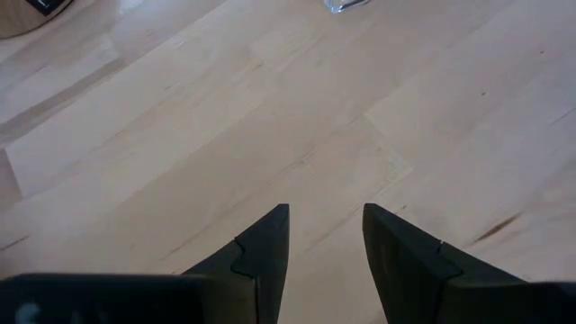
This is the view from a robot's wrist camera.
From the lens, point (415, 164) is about 170 millimetres away.
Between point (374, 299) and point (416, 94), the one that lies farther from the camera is point (416, 94).
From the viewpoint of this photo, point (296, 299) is 158 millimetres away.
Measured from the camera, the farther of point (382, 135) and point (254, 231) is point (382, 135).
